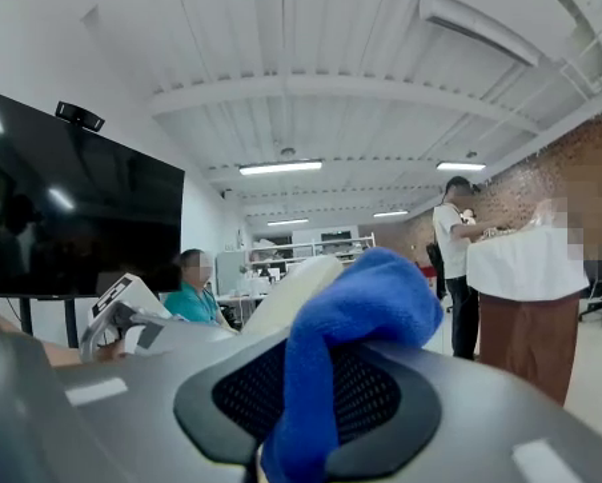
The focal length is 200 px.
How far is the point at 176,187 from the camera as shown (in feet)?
3.472

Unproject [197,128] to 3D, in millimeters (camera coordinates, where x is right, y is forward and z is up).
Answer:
(-1373, 2274, 1459)

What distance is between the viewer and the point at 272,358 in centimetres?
8.1

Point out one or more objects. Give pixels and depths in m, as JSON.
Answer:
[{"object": "cloth", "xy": [344, 326], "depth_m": 0.082}]

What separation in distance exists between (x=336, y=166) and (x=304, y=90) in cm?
197.7

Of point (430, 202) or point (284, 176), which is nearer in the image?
point (284, 176)

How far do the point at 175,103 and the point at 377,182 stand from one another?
4130mm

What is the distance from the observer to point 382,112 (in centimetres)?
223.7

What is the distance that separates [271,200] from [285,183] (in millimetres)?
765

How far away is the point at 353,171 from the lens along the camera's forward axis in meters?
3.816

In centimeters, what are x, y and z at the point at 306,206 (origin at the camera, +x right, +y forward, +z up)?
(14.4, 486.5, 86.6)

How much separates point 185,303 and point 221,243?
2.976 meters

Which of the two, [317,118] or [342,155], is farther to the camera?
[342,155]

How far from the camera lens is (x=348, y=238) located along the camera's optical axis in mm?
4885

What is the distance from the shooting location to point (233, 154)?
9.738ft

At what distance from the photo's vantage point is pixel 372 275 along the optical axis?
0.319 feet

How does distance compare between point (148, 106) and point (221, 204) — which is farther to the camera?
point (221, 204)

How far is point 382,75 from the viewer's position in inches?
64.78
